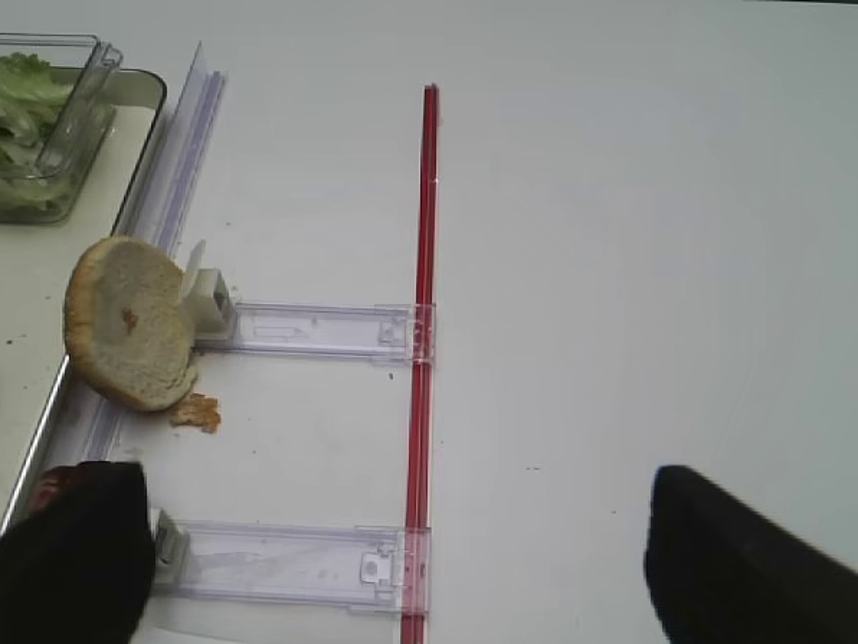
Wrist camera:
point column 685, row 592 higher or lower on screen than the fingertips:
lower
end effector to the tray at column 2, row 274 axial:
311 mm
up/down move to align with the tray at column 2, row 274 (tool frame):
down by 55 mm
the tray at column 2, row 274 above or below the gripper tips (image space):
above
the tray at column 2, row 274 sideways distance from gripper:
left by 239 mm
